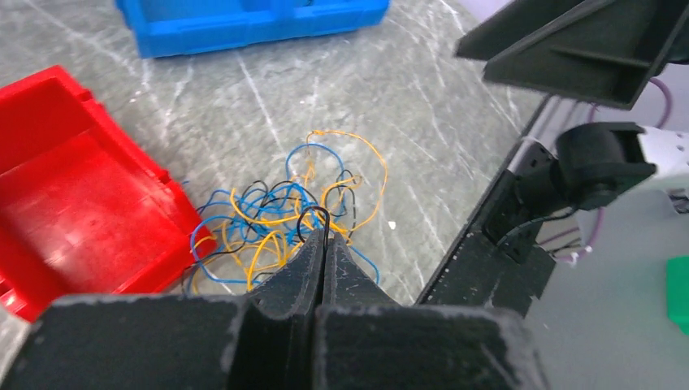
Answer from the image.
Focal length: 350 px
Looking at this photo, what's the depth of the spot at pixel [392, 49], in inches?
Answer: 20.1 in.
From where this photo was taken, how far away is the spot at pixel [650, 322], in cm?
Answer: 48.9 cm.
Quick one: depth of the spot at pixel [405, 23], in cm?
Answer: 54.1 cm.
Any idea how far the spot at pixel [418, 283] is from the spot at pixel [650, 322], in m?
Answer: 0.370 m.
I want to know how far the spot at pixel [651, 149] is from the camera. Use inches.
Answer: 14.1 in.
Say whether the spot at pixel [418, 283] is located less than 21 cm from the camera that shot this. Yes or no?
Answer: No.
